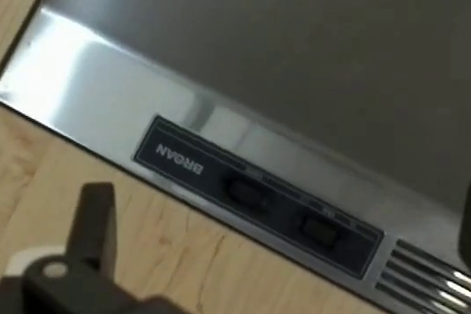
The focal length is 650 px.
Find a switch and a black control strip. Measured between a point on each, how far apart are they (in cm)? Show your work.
Switch: at (248, 193), depth ≈ 36.4 cm
Black control strip: at (178, 155), depth ≈ 37.3 cm
Offset across the image ≈ 4.5 cm
Depth offset = 37.3 - 36.4 = 0.9 cm
Distance = sqrt(offset across the image^2 + depth offset^2) = sqrt(4.5^2 + 0.9^2) = 4.6 cm
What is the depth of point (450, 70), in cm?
26.8
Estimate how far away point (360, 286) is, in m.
0.35
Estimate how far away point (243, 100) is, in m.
0.37
